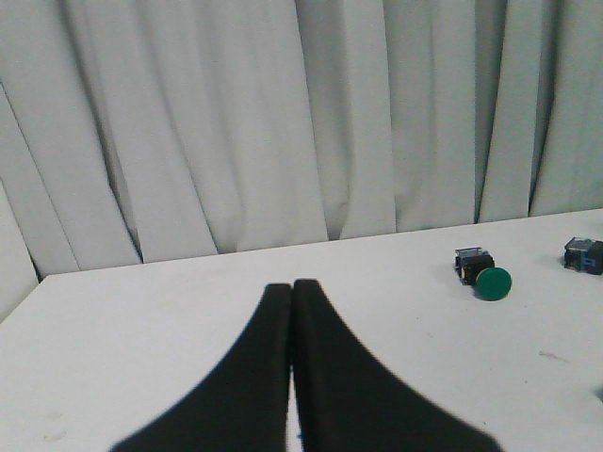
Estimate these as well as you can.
nearer to lens (the surface at (168,421) / the surface at (448,25)): surface at (168,421)
spatial distance the surface at (140,302) to the surface at (448,25) (centimetres): 53.4
the surface at (466,334) z distance from camera (centimetres): 48.8
